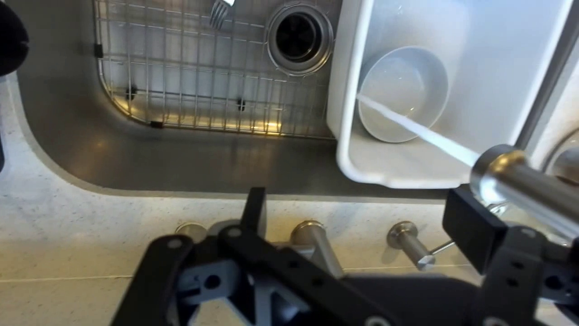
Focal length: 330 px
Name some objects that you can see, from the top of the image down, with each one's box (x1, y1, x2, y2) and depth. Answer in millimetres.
white plastic tub: [327, 0, 572, 188], 585 mm
stainless steel sink: [8, 0, 445, 198], 586 mm
metal sink rack: [94, 0, 333, 139], 575 mm
metal sink drain: [266, 2, 334, 76], 623 mm
white bowl: [358, 46, 449, 143], 635 mm
metal faucet: [175, 220, 344, 278], 469 mm
metal faucet handle: [387, 221, 454, 271], 534 mm
metal faucet handle: [290, 221, 344, 278], 478 mm

